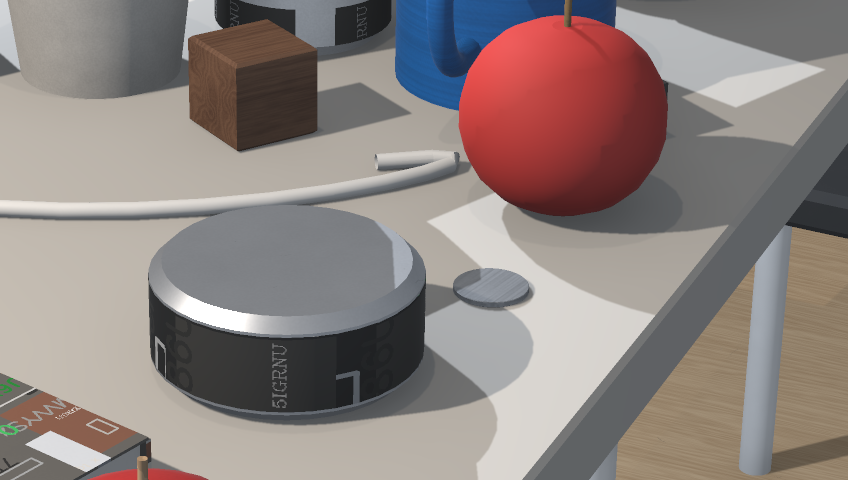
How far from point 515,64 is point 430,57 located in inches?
4.57

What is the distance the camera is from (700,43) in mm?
1088

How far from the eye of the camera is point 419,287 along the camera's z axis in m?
0.82

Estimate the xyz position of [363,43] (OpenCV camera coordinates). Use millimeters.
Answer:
(-24, -78, 1076)

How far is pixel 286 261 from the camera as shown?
823mm

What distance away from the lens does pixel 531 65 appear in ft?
2.97

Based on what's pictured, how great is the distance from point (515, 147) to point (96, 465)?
0.723 ft

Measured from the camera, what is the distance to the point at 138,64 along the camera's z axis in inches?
40.21

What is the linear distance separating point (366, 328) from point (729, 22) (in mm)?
363

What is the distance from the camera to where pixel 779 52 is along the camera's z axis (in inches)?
42.55

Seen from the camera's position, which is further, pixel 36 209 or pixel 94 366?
pixel 36 209

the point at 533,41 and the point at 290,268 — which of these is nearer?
the point at 290,268

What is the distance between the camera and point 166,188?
0.95m

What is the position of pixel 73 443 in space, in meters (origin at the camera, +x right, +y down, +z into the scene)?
(-0.098, 0.057, 0.756)

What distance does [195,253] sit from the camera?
2.713 ft

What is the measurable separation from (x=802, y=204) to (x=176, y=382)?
102.3cm
